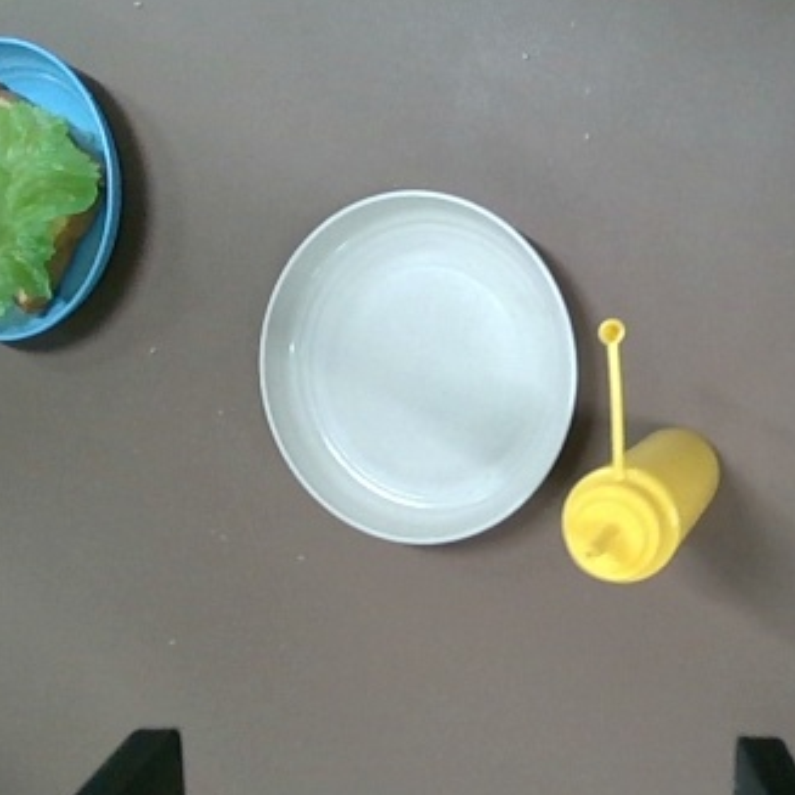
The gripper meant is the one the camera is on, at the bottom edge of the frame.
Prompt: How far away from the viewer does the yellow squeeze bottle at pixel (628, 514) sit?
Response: The camera is 364 millimeters from the yellow squeeze bottle at pixel (628, 514).

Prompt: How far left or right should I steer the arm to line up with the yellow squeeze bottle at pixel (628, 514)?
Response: From here, 51 millimeters to the right.

